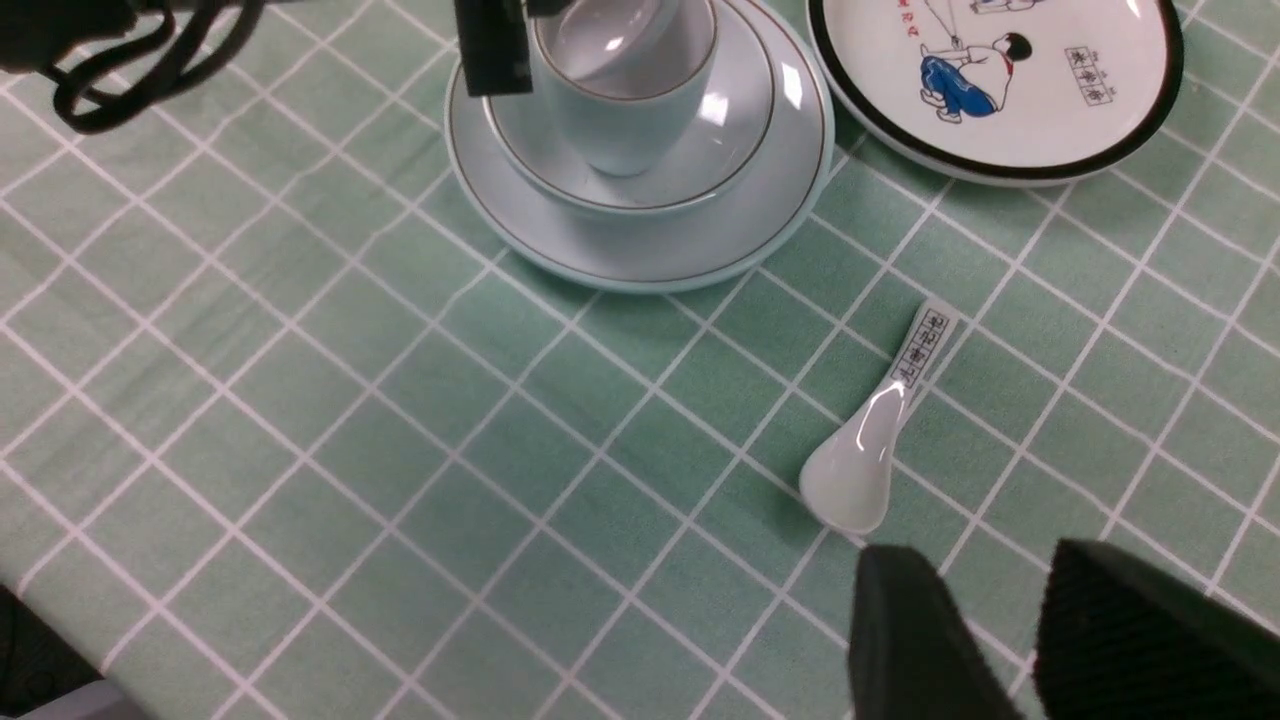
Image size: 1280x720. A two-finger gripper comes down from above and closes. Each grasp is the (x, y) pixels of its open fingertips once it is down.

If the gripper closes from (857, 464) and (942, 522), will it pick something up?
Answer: No

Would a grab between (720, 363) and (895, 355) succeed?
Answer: No

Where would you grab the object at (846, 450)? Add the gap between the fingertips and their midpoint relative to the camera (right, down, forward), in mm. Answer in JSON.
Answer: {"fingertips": [[840, 389], [922, 443]], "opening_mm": 42, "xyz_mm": [99, 18, 402]}

